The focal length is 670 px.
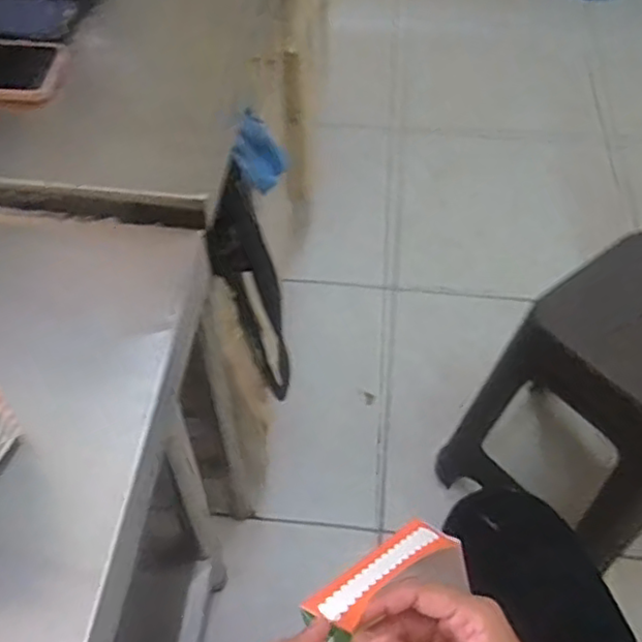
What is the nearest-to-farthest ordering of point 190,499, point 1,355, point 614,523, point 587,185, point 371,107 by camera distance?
point 1,355 → point 190,499 → point 614,523 → point 587,185 → point 371,107

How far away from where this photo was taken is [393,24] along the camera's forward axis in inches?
88.42

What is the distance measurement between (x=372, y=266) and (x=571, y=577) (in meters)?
1.281

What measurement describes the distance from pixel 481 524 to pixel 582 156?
4.775ft

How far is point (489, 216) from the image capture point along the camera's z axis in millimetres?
1859

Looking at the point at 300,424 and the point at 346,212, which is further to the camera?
the point at 346,212

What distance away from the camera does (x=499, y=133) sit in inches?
76.29

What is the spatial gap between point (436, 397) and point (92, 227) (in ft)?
3.483

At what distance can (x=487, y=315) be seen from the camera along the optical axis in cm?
155.6

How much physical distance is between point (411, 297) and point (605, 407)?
27.48 inches

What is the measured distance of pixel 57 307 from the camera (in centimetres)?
53.4

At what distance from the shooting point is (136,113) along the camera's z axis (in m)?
0.669

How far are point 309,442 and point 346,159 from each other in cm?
78.1

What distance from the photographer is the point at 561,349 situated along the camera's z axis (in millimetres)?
920

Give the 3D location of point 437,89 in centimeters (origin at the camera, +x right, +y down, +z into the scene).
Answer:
(33.9, -66.4, 201.9)

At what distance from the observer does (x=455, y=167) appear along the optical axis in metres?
1.863

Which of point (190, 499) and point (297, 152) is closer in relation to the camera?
point (190, 499)

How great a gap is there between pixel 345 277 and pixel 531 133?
650 mm

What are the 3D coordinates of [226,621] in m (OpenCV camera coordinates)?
(-0.166, 0.533, 1.147)

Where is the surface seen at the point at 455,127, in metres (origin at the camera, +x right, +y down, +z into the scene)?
(0.392, -0.557, 2.022)

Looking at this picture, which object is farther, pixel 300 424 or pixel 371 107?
pixel 371 107

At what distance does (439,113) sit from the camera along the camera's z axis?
2.039m

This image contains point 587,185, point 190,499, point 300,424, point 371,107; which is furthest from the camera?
point 371,107
